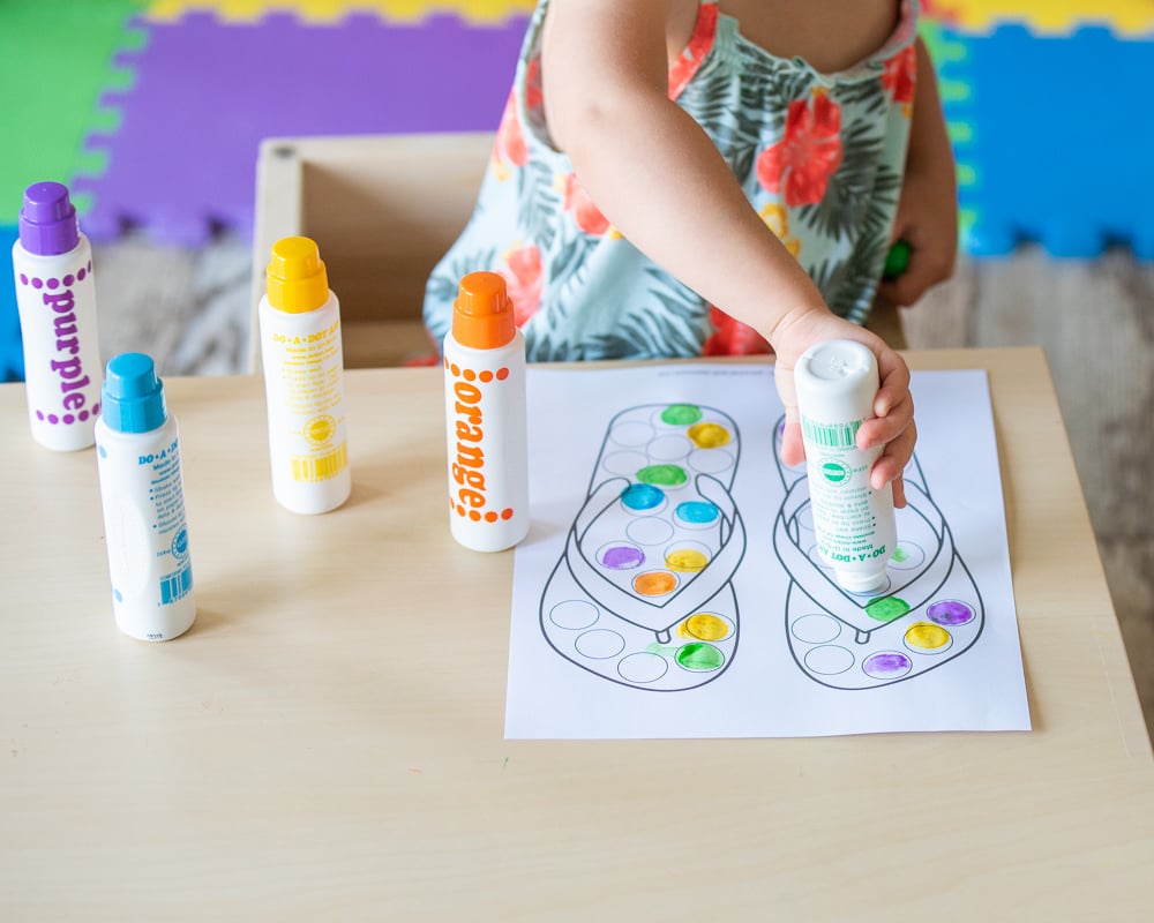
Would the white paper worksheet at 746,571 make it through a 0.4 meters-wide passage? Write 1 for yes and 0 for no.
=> 1
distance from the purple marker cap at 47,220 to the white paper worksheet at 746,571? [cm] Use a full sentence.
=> The vector from the purple marker cap at 47,220 to the white paper worksheet at 746,571 has a length of 34.9 centimeters.
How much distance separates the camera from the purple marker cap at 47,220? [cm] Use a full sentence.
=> The purple marker cap at 47,220 appears at a camera distance of 97.4 centimeters.
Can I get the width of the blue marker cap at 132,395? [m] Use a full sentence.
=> The span of the blue marker cap at 132,395 from edge to edge is 0.031 meters.
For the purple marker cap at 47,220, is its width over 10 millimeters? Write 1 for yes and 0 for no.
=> 1
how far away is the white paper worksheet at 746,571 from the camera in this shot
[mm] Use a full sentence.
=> The white paper worksheet at 746,571 is at a depth of 966 millimeters.
